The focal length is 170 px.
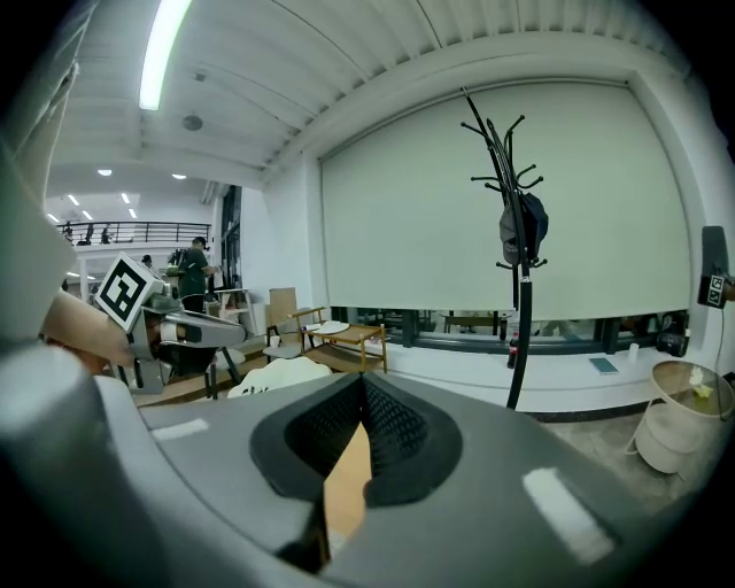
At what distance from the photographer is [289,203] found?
6.540 ft

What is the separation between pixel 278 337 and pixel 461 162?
220.8cm

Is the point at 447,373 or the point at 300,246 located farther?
the point at 300,246

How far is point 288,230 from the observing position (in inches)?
79.69

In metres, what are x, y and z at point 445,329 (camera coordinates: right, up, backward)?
(1.154, -0.610, -2.254)

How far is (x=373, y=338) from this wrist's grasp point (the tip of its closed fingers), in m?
1.638

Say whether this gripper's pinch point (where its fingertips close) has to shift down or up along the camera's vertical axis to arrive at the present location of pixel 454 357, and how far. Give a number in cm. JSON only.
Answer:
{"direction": "down", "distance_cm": 50.5}

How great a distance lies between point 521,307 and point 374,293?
1166 millimetres

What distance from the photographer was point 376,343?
1624mm

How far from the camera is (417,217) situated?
1.311m

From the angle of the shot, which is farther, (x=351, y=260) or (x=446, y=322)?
(x=446, y=322)

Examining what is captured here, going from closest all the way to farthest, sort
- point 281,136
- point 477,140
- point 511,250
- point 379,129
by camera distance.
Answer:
1. point 511,250
2. point 477,140
3. point 379,129
4. point 281,136

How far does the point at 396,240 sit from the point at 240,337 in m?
1.389

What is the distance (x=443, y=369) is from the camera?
1.096 metres

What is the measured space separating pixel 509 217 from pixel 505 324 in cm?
112.5

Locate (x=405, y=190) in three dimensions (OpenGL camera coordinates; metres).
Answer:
(0.371, 0.805, -1.344)

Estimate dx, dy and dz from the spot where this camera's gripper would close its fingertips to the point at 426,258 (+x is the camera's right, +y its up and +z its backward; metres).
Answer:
(0.508, 0.258, -1.191)

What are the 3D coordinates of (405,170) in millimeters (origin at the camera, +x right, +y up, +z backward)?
(378, 989, -1321)

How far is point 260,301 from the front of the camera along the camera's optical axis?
273.3cm

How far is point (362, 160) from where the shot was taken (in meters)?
1.571

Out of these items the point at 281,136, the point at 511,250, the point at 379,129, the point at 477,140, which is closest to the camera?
the point at 511,250

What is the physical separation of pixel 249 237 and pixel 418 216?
304.2 cm

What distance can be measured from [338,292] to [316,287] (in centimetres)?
24.5

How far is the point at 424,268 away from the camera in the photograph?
51.77 inches

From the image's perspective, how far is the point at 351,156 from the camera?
1.643 meters

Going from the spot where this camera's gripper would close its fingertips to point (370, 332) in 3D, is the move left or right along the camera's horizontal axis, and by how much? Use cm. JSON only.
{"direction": "right", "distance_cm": 6.1}

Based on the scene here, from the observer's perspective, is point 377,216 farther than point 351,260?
No
